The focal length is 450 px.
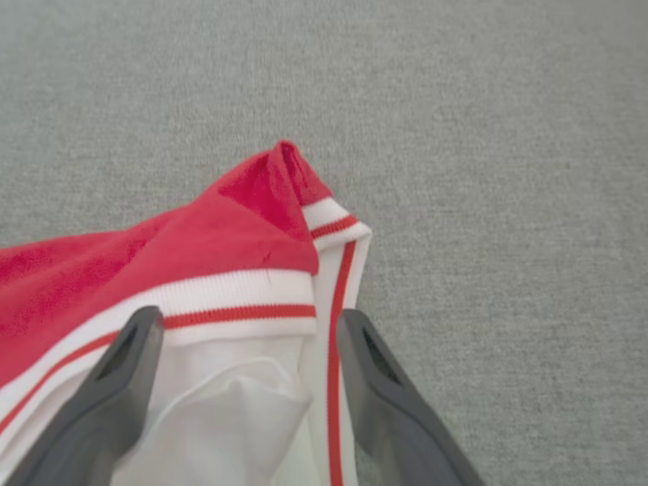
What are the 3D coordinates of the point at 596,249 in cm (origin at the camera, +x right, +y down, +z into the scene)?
(9.2, 0.2, 16.7)

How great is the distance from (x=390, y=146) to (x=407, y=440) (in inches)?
5.13

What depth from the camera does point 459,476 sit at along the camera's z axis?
68 mm

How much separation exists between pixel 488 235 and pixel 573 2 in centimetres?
16.9

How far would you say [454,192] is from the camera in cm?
17.5

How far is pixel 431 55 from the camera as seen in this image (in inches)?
8.63

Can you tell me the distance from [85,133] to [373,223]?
0.13 meters

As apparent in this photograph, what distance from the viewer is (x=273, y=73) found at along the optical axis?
0.678 feet

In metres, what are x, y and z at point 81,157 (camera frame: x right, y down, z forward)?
(-0.100, -0.035, 0.173)

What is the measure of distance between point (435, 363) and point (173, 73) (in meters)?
0.17

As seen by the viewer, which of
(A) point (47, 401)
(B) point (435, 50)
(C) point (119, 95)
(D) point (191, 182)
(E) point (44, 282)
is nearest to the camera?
(A) point (47, 401)

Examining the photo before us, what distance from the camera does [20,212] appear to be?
0.16 m

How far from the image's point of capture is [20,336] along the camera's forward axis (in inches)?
4.84

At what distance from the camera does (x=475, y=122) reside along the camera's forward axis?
0.20 metres

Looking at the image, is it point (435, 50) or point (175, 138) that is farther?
point (435, 50)

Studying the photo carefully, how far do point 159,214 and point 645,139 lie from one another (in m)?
0.20

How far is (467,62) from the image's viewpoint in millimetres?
219

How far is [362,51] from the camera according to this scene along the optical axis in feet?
0.72

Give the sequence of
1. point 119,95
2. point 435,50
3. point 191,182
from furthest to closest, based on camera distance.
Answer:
1. point 435,50
2. point 119,95
3. point 191,182

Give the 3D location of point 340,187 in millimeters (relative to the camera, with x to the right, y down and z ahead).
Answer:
(5, -21, 172)

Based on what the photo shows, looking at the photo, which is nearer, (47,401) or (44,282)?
(47,401)

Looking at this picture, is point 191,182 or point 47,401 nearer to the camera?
point 47,401

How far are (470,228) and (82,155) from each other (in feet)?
0.50
